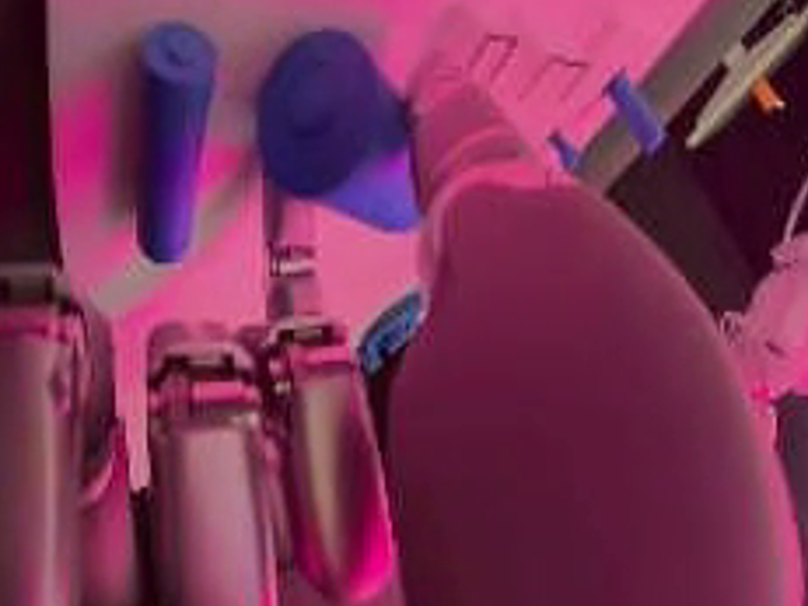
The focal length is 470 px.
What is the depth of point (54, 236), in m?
0.101
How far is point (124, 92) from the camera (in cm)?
8.6
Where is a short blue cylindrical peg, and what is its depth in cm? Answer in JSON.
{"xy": [173, 138], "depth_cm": 8.3}
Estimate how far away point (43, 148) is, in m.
0.084
